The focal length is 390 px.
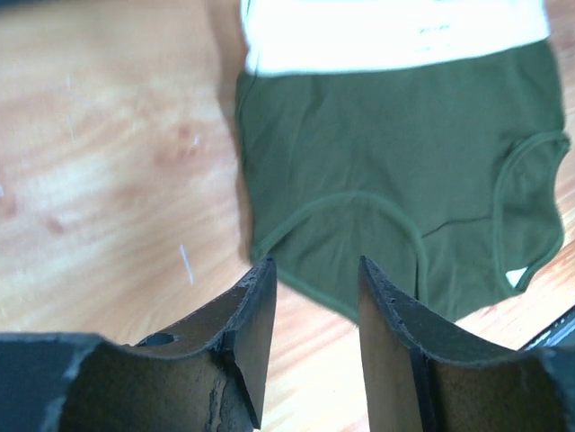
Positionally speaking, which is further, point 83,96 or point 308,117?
point 308,117

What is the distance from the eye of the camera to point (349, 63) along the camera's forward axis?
245 millimetres

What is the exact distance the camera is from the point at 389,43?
0.254 metres

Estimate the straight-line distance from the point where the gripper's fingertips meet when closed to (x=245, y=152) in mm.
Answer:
101

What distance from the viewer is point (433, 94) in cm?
26.7

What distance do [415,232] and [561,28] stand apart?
228 mm

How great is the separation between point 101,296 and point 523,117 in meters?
0.327

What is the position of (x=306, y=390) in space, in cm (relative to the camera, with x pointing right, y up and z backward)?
(1.4, -12.0, -26.5)

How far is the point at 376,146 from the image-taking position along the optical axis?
25.8 centimetres

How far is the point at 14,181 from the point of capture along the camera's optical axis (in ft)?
0.627

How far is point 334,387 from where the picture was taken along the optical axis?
10.78 inches

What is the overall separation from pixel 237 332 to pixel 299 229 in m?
0.166

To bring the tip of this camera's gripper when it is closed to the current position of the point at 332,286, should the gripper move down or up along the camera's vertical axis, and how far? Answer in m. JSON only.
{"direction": "down", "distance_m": 0.029}

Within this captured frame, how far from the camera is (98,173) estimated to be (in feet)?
0.667

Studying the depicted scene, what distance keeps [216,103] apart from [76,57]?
68mm

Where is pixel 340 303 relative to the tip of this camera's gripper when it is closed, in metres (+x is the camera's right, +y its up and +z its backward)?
(0.025, -0.041, -0.115)

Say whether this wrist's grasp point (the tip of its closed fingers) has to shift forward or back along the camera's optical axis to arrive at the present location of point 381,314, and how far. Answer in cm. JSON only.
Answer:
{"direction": "back", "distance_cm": 5.7}

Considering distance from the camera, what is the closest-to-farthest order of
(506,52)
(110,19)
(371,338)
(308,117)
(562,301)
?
(371,338) → (110,19) → (308,117) → (506,52) → (562,301)

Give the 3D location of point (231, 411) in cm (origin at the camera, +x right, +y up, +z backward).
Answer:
(-1.0, -3.6, -7.2)

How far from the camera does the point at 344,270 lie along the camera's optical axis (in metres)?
0.261

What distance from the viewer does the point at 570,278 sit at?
0.363 meters

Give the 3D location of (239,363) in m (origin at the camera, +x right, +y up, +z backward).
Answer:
(-0.009, -0.029, -0.077)

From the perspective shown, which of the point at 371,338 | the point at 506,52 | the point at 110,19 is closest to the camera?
the point at 371,338

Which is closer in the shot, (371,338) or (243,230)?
(371,338)

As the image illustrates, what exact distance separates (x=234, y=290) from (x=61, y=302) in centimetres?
14.0

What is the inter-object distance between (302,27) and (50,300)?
20.2 centimetres

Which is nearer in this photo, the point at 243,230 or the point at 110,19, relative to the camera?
the point at 110,19
